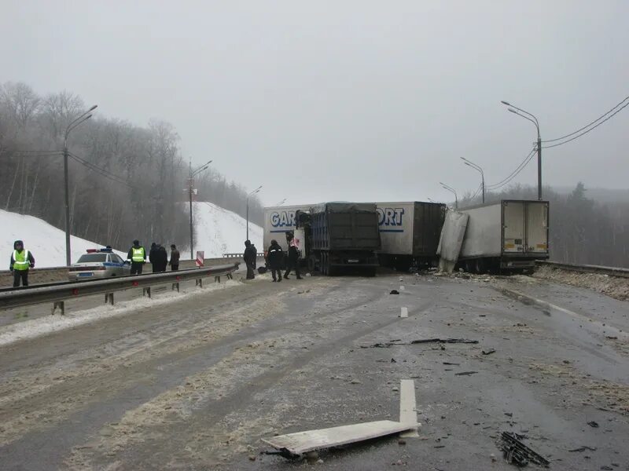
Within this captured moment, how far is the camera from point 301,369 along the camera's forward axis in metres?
6.65

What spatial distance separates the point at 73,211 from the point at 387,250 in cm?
6019

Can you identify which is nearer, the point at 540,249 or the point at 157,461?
the point at 157,461

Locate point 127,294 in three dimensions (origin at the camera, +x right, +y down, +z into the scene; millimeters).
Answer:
(-5825, 1852, 17594)

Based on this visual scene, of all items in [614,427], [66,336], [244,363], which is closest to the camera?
[614,427]

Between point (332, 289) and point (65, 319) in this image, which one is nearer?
point (65, 319)

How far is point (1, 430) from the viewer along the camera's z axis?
4.54m

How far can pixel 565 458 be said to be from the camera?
3938 mm

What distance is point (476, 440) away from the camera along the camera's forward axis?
14.0ft

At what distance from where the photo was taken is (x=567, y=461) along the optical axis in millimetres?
3881

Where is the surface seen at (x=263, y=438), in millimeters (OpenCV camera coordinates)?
(-386, 1548, 4297)

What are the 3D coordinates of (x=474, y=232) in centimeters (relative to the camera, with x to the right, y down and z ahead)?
(736, -13, 2594)

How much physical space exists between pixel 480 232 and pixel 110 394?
72.1 ft

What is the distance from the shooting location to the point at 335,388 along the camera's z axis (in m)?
5.80

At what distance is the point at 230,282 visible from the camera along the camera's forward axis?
22234mm

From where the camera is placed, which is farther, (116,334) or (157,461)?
(116,334)

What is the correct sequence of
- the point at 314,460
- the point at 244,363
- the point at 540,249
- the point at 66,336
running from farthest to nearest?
the point at 540,249
the point at 66,336
the point at 244,363
the point at 314,460

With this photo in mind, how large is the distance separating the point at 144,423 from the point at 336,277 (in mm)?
20578

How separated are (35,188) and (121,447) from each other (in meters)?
74.8

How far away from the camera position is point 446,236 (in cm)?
2747

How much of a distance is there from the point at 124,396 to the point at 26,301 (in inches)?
220

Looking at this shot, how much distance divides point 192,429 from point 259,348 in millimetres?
3351

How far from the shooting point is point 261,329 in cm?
977
